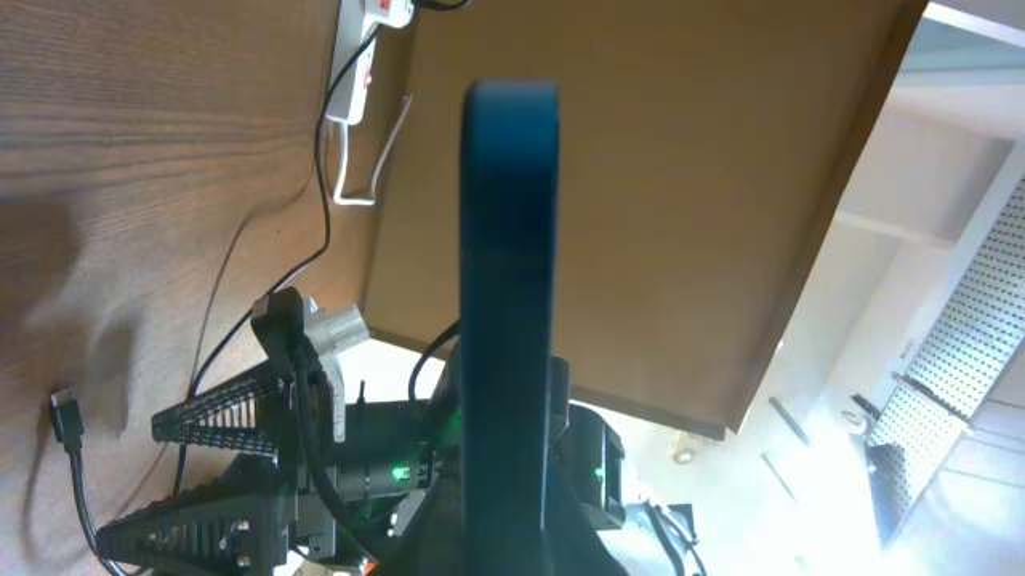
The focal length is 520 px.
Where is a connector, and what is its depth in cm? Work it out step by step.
Pixel: (66, 415)
Endpoints: (59, 392), (75, 451)
Span in the image = sqrt((75 - 59)^2 + (451 - 392)^2) = 61 px
True span: about 3.1 cm
Depth = focal length * true span / span in the image = 520 * 3.1 / 61 = 26.4 cm
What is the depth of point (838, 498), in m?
2.386
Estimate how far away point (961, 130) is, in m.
1.999
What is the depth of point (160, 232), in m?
0.295
